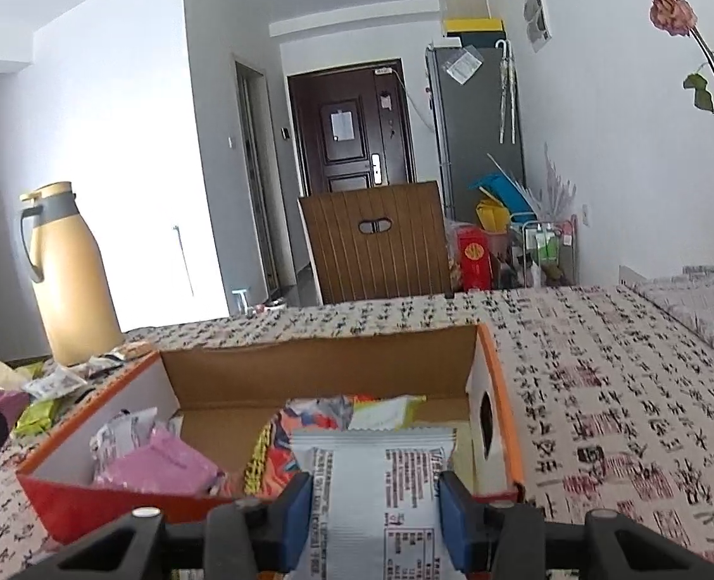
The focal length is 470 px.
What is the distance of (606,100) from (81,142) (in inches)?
121.07

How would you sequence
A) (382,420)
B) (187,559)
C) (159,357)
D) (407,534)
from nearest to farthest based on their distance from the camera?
(187,559)
(407,534)
(382,420)
(159,357)

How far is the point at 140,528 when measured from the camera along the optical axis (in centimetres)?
7.3

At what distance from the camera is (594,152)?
5.338ft

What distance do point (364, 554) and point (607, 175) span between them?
175.9 cm

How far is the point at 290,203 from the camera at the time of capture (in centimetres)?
444.3

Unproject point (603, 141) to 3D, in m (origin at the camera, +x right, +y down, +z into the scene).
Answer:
(0.888, -0.586, 1.514)

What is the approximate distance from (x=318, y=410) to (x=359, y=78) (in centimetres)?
478.2

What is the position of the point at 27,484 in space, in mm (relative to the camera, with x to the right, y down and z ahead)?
(-228, 120, 243)

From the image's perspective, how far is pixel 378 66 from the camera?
14.669 feet

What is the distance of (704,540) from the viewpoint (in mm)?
194

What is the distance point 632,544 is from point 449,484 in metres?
0.052

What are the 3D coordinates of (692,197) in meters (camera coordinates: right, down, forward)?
(0.828, -0.273, 0.954)

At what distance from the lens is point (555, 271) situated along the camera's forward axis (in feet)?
6.662

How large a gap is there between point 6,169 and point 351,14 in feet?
10.979

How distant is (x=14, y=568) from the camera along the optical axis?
9.39 inches

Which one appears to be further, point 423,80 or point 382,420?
point 423,80

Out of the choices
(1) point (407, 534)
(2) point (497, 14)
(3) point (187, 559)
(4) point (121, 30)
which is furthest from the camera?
(2) point (497, 14)

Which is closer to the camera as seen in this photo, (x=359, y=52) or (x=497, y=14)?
(x=497, y=14)

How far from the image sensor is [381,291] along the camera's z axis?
130.1 cm

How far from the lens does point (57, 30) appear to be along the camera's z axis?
255.6 cm

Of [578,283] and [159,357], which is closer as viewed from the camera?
[159,357]

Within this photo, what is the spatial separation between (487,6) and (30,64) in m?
3.507
